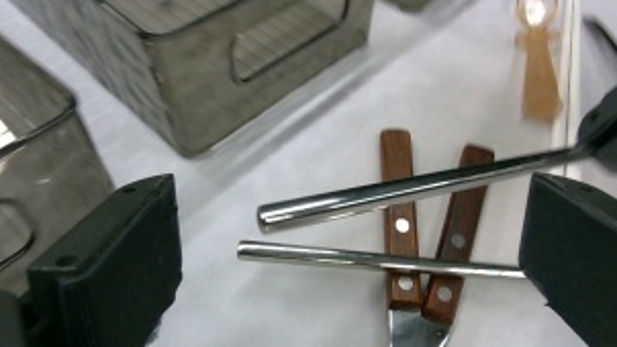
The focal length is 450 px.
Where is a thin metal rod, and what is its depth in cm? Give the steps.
Location: (299, 211)
Opposite edges: (257, 220), (586, 156)
Span in the image = sqrt((586 - 257)^2 + (220 - 156)^2) = 335 px
Actual span ≈ 12.2 cm
Distance = focal length * actual span / span in the image = 450 * 12.2 / 335 = 16.4 cm
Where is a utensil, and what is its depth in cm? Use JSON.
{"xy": [419, 315], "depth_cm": 17.7}
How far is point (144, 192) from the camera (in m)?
0.09
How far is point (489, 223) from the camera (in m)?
0.21
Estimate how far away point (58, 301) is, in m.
0.06
